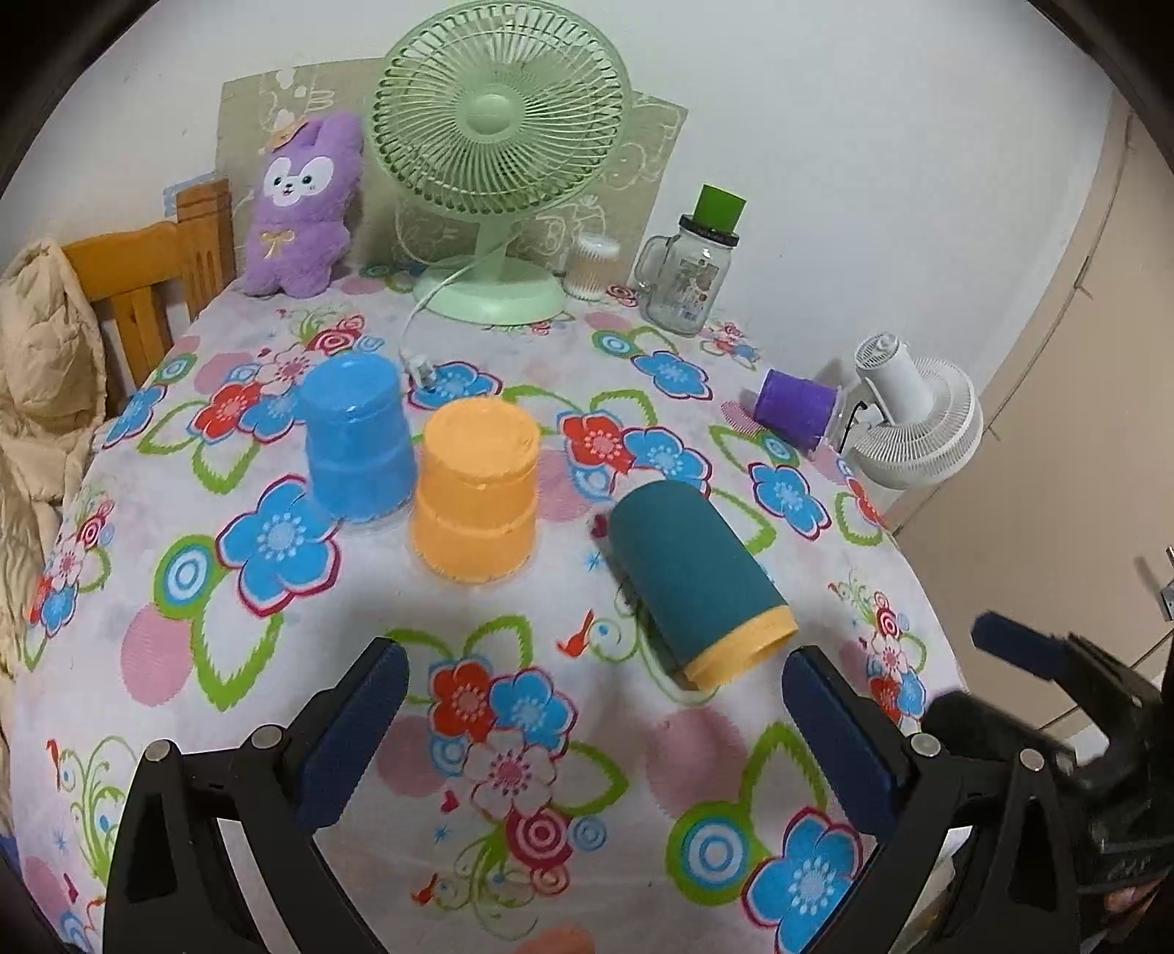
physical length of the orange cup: 0.092 meters
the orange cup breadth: 0.055 meters
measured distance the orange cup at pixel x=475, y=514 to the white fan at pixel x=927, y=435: 0.768 meters
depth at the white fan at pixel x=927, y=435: 0.613 meters
